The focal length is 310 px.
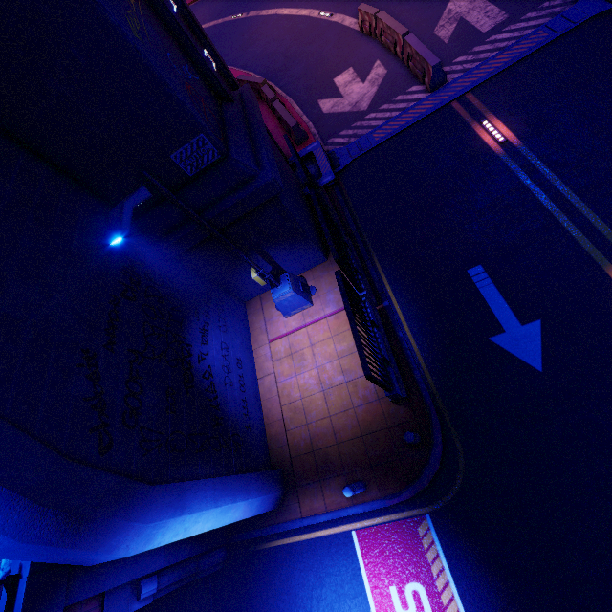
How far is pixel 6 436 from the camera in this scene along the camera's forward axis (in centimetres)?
361

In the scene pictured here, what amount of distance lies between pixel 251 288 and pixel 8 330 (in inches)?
264

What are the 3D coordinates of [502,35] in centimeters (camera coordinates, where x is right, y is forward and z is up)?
(687, 1070, 944)

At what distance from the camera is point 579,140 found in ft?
26.9

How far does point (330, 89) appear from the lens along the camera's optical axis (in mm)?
14031

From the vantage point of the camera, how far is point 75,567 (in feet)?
16.9

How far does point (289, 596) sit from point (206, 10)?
3817 cm

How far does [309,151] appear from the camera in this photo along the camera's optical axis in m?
12.3

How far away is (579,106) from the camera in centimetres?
853

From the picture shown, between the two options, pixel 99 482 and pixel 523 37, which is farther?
pixel 523 37

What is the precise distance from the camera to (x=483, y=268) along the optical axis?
26.4 ft

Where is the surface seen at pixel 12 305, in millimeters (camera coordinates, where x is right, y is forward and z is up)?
(-4340, 4531, 7)

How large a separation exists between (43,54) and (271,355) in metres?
8.04

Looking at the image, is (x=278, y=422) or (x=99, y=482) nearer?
(x=99, y=482)

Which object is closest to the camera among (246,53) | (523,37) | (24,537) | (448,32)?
(24,537)

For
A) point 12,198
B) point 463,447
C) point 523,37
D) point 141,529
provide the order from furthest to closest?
1. point 523,37
2. point 463,447
3. point 12,198
4. point 141,529

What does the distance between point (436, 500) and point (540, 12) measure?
1546cm

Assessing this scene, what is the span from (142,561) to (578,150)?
554 inches

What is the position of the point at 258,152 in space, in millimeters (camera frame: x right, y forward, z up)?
(-1129, 7297, 3660)

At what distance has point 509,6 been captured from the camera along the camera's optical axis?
1106cm

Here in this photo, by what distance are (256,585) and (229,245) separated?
8.49m

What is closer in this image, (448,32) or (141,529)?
(141,529)

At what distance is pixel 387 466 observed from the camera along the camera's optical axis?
7.17 meters
